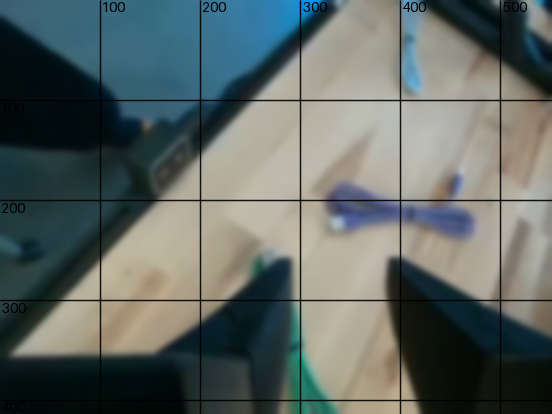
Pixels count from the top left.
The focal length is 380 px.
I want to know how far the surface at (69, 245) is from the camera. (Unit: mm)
It's roughly 309 mm from the lens.

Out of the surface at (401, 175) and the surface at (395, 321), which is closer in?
Closer: the surface at (395, 321)

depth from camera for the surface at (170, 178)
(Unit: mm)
Estimated at 327 mm.

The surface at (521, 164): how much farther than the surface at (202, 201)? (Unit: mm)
The gap is 100 mm.

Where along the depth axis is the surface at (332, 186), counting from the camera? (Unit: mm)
Roughly 377 mm.

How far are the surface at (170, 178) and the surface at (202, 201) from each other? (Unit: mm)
It's about 35 mm.

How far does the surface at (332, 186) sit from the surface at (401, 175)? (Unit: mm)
It comes to 84 mm.

